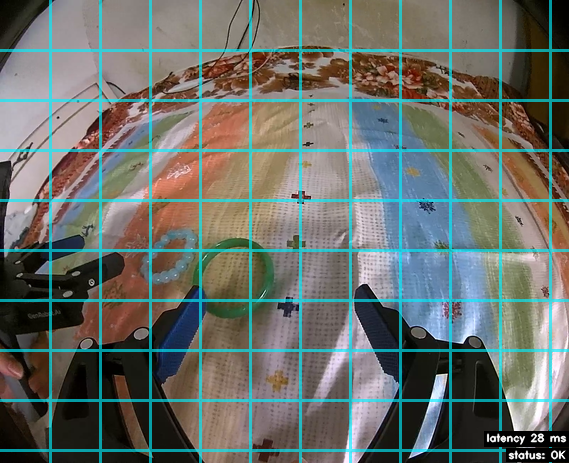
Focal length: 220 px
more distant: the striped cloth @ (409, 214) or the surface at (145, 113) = surface at (145, 113)
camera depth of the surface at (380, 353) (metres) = 0.08
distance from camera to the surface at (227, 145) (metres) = 0.32
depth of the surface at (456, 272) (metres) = 0.15
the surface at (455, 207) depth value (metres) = 0.20
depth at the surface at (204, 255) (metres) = 0.19
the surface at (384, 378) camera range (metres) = 0.12
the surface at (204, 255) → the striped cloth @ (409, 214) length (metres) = 0.20
